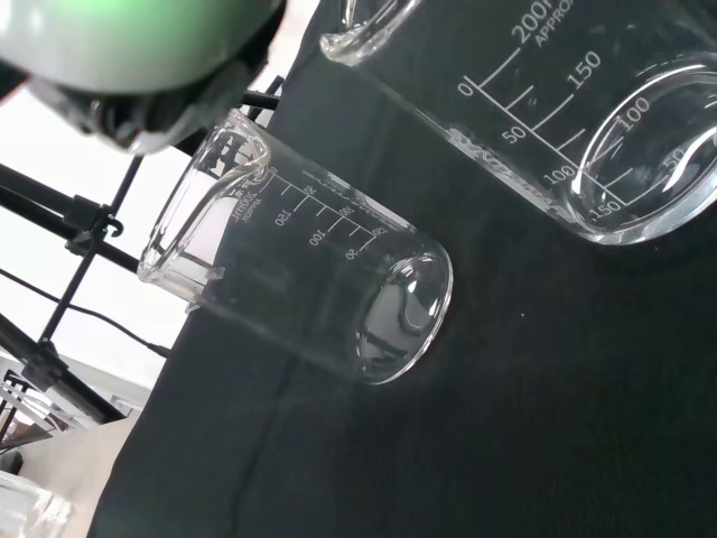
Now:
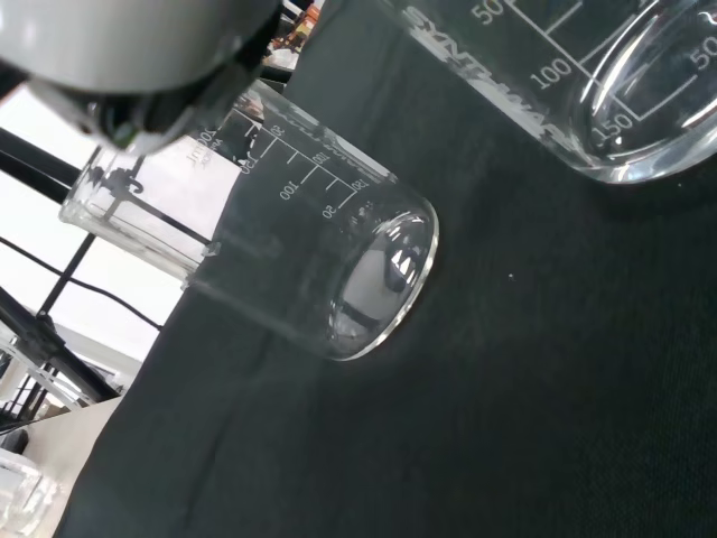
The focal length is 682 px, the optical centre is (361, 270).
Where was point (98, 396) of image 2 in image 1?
[102, 417]
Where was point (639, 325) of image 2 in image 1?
[632, 360]
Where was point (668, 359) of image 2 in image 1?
[656, 387]
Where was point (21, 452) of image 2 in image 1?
[17, 473]
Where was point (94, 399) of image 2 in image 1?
[98, 420]
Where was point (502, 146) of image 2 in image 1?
[503, 200]
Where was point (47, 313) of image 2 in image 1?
[49, 339]
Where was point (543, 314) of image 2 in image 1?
[554, 349]
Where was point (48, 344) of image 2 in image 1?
[52, 369]
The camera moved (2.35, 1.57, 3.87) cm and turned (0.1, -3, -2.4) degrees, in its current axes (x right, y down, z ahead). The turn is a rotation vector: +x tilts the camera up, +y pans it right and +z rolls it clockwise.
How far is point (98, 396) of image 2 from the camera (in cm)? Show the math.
In image 1: (102, 417)
Lens distortion: small
With the camera's turn undone = (102, 417) rotated by (-0.1, 3, 2.4) degrees = (136, 405)
Disparity in x = 136 - 98 = 38 px
Pixels from centre = 136 - 361 = -225 px
Depth = (focal length · move right - pixels from centre · move ahead) / disparity = (682 · 2.35 - (-225) · 3.87) / 38 = (1602.7 - (-870.75)) / 38 = 2473.45 / 38 = 65.1 cm
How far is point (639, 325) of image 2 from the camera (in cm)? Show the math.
In image 1: (632, 360)
Lens distortion: small
With the camera's turn undone = (632, 360) rotated by (-0.1, 3, 2.4) degrees = (670, 376)
Disparity in y = 376 - 325 = 51 px
Pixels from centre = 376 - 270 = 106 px
Depth = (focal length · move down - pixels from centre · move ahead) / disparity = (682 · 1.57 - 106 · 3.87) / 51 = (1070.74 - 410.22) / 51 = 660.52 / 51 = 13.0 cm
